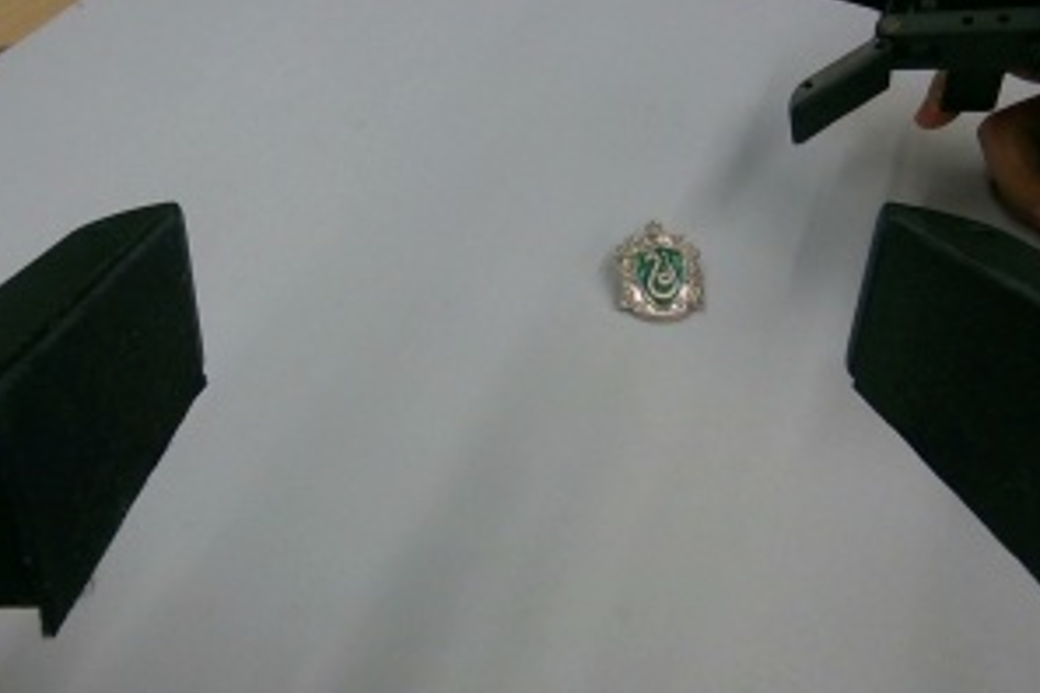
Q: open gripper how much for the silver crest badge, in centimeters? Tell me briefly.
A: Measured across, the silver crest badge comes to 3.1 cm.
